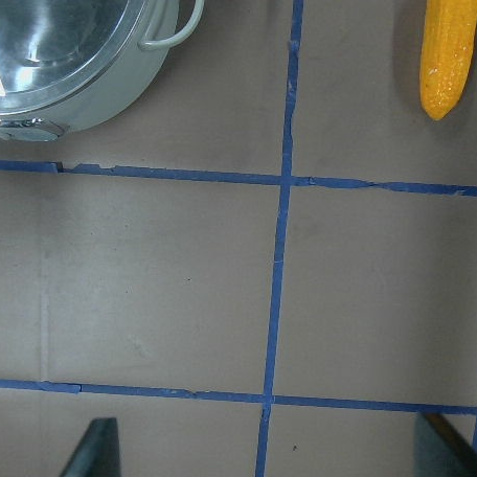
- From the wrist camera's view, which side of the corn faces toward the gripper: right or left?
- left
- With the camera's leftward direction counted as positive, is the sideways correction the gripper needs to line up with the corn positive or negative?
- negative
